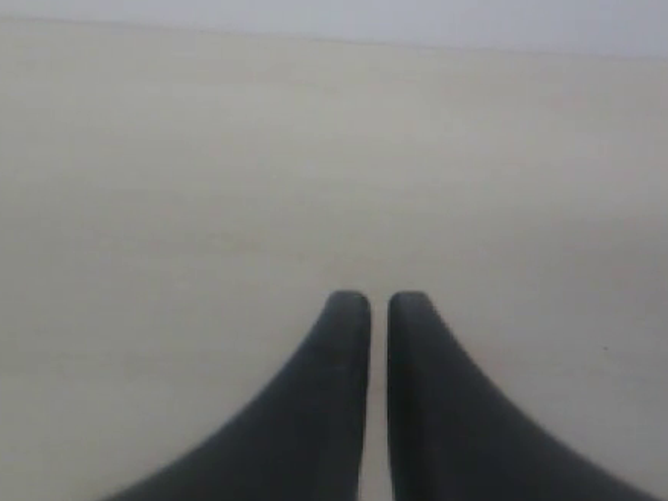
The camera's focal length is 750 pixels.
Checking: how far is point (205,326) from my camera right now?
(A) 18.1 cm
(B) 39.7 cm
(B)
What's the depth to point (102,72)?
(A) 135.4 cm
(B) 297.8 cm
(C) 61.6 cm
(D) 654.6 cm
(C)
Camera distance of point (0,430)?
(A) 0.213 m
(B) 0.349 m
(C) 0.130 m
(B)
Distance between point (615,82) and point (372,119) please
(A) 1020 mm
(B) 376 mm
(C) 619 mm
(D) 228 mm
(D)
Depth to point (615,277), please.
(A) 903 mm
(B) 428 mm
(B)
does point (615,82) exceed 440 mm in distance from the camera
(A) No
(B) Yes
(B)
